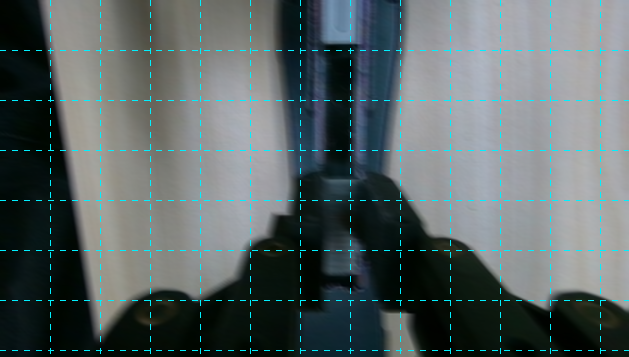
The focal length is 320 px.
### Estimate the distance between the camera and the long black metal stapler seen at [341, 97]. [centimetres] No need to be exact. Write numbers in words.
Nine centimetres.

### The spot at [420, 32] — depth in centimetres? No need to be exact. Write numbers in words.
Fifteen centimetres.

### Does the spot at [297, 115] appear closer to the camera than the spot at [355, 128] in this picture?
No.

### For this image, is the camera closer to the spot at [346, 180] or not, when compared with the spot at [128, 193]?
Yes.

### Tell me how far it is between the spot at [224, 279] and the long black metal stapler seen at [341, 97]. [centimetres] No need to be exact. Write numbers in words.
Twelve centimetres.

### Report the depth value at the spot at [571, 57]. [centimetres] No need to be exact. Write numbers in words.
Fourteen centimetres.

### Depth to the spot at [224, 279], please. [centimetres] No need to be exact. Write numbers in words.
Seventeen centimetres.

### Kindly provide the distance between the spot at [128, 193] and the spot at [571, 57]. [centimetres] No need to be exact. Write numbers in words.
Twenty-two centimetres.

